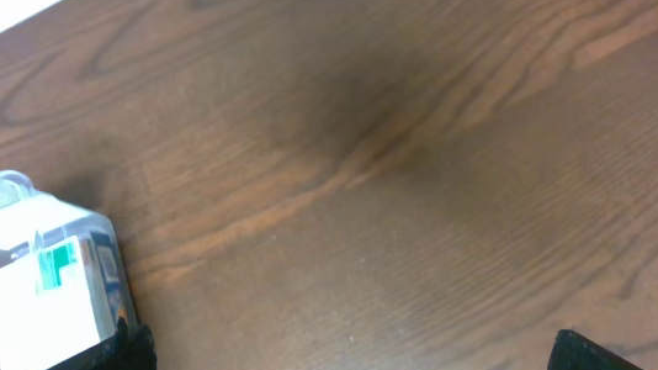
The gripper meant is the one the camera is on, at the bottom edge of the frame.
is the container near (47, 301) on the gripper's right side No.
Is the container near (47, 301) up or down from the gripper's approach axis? You'd move down.
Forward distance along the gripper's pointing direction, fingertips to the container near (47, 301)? 0.179 meters in the pointing direction.
